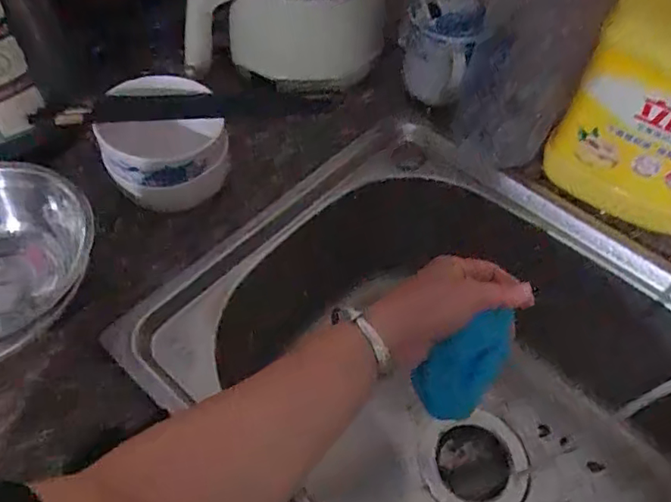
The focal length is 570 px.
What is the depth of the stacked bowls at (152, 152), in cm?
49.1
